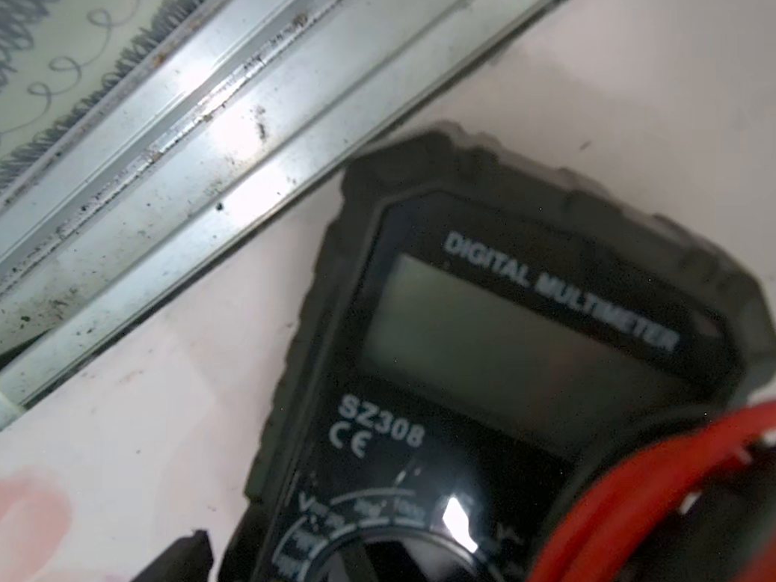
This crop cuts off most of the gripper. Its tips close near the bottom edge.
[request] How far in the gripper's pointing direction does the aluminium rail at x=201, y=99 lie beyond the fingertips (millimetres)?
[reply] approx. 74 millimeters
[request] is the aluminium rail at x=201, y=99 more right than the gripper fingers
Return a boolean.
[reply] false
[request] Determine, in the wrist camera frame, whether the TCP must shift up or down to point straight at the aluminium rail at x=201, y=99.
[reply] up
